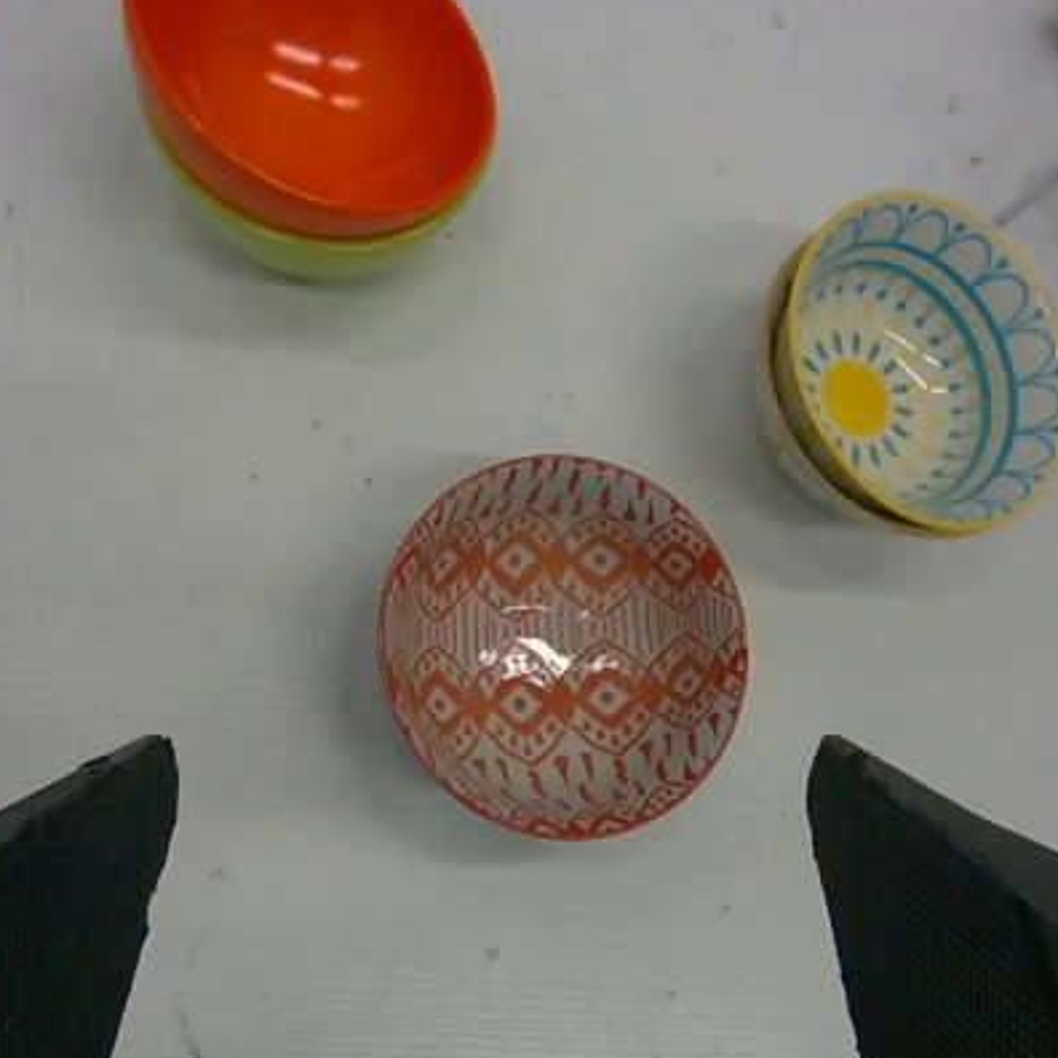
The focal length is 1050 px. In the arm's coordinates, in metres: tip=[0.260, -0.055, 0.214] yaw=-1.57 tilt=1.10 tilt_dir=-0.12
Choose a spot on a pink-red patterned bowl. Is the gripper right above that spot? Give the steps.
Pink-red patterned bowl: pixel (559, 613)
Spot straight below the gripper: (349, 858)
Gap right in the image ≈ 0.066 m
Gap up in the image ≈ 0.083 m
Image right, in the arm's axes = (cos(yaw), sin(yaw)) = (cos(-1.57), sin(-1.57)) = (0.001, -1.000)
Image up, in the arm's axes = (-sin(yaw), cos(yaw)) = (1.000, 0.001)
Move = gap right · image right + gap up · image up = 0.066 · (0.001, -1.000) + 0.083 · (1.000, 0.001) = (0.083, -0.066) m
Target = tip + move = (0.260, -0.055) + (0.083, -0.066) = (0.343, -0.121) m
Length of the move = √(0.083² + (-0.066)²) = 0.106 m
Lined up (within 0.02 m)? 0.106 ≥ 0.02, so no
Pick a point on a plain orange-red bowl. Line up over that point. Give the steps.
Plain orange-red bowl: pixel (327, 108)
Spot straight below the gripper: (349, 858)
Gap right in the image ≈ -0.024 m
Gap up in the image ≈ 0.242 m
Image right, in the arm's axes = (cos(yaw), sin(yaw)) = (cos(-1.57), sin(-1.57)) = (0.001, -1.000)
Image up, in the arm's axes = (-sin(yaw), cos(yaw)) = (1.000, 0.001)
Move = gap right · image right + gap up · image up = -0.024 · (0.001, -1.000) + 0.242 · (1.000, 0.001) = (0.242, 0.024) m
Target = tip + move = (0.260, -0.055) + (0.242, 0.024) = (0.502, -0.031) m
Length of the move = √(0.242² + 0.024²) = 0.243 m
Lined up before moving (within 0.02 m)? 0.243 ≥ 0.02, so no
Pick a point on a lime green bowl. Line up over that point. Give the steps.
Lime green bowl: pixel (292, 255)
Spot straight below the gripper: (349, 858)
Gap right in the image ≈ -0.032 m
Gap up in the image ≈ 0.180 m
Image right, in the arm's axes = (cos(yaw), sin(yaw)) = (cos(-1.57), sin(-1.57)) = (0.001, -1.000)
Image up, in the arm's axes = (-sin(yaw), cos(yaw)) = (1.000, 0.001)
Move = gap right · image right + gap up · image up = -0.032 · (0.001, -1.000) + 0.180 · (1.000, 0.001) = (0.180, 0.032) m
Target = tip + move = (0.260, -0.055) + (0.180, 0.032) = (0.440, -0.023) m
Length of the move = √(0.180² + 0.032²) = 0.183 m
Lined up before moving (within 0.02 m)? 0.183 ≥ 0.02, so no
